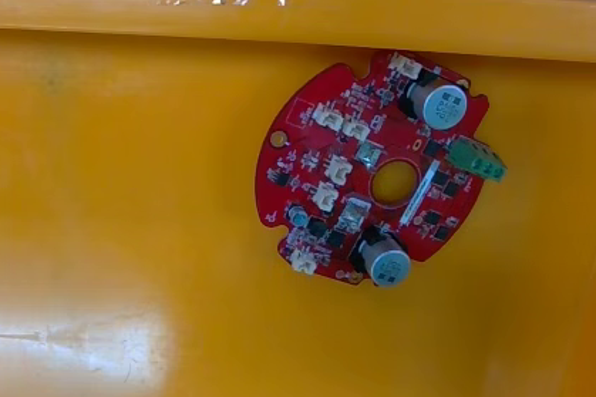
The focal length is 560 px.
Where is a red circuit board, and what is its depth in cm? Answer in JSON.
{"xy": [296, 157], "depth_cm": 19.9}
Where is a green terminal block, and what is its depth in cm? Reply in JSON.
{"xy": [467, 154], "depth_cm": 20.1}
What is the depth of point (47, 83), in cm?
20.3
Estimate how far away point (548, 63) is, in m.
0.20
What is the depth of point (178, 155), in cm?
21.4
